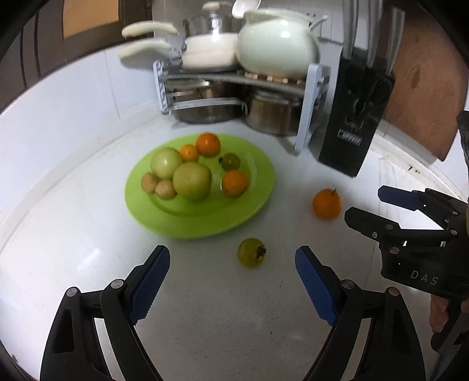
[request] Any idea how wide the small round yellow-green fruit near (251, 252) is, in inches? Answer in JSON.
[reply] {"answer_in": 1.1}
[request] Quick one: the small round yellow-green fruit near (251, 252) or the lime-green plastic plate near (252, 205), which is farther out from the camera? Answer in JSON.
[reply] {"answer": "lime-green plastic plate"}
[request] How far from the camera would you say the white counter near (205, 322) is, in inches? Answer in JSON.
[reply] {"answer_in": 5.5}
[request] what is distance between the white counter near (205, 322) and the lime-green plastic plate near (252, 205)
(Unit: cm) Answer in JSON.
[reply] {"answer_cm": 14.1}
